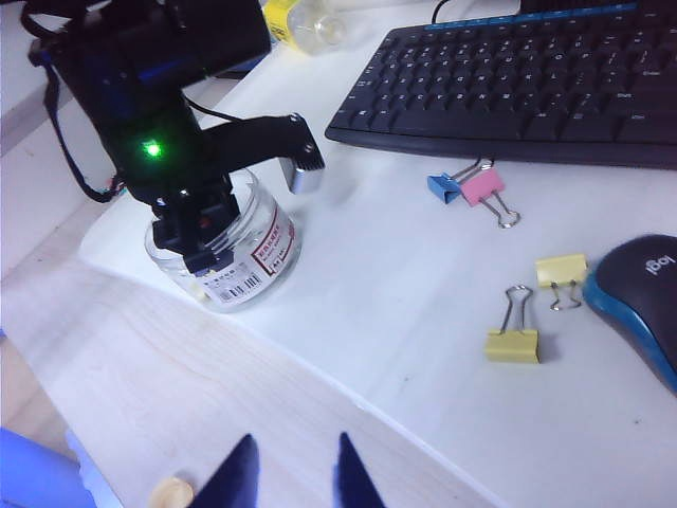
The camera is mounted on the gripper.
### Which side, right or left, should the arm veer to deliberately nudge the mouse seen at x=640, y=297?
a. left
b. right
b

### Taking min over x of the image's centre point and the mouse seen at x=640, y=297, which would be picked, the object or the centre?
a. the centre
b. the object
a

